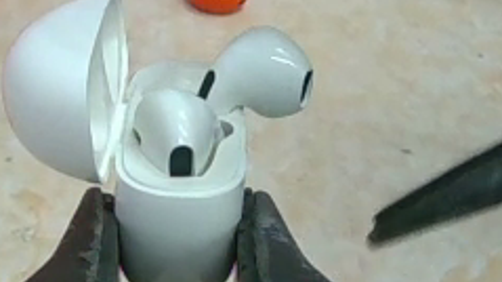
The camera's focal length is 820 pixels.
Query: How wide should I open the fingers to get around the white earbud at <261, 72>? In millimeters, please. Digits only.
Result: 17
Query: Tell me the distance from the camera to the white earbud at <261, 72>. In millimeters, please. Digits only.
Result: 137
